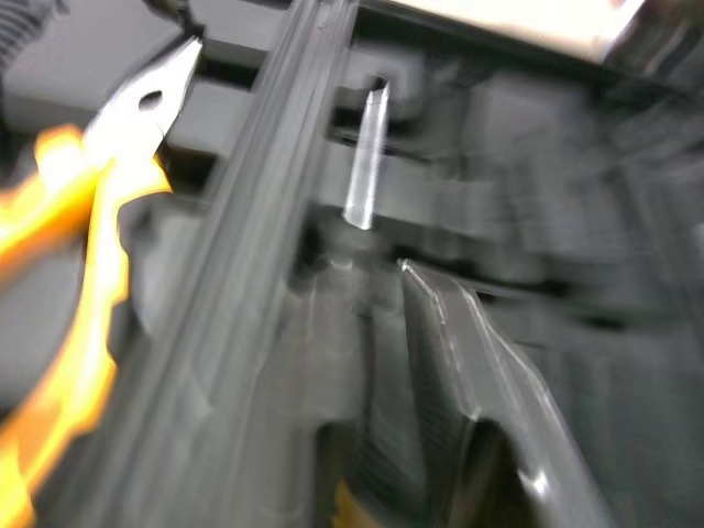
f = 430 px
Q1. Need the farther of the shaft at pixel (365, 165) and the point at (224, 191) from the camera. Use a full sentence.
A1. Between the shaft at pixel (365, 165) and the point at (224, 191), the object deeper in the scene is the shaft at pixel (365, 165).

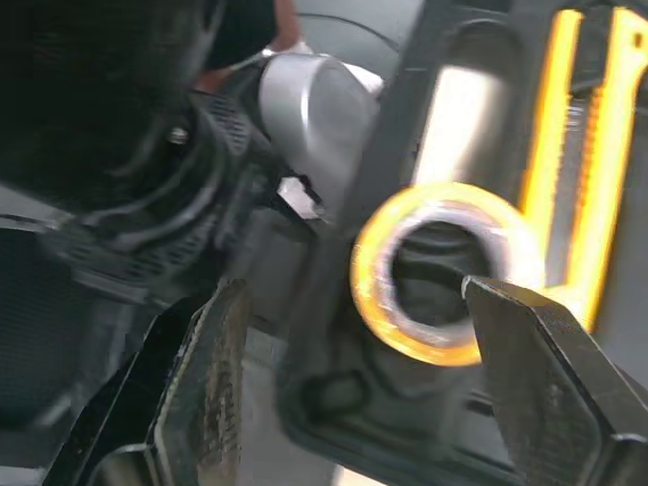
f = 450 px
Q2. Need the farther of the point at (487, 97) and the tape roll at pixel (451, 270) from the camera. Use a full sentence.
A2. Between the point at (487, 97) and the tape roll at pixel (451, 270), the object deeper in the scene is the point at (487, 97).

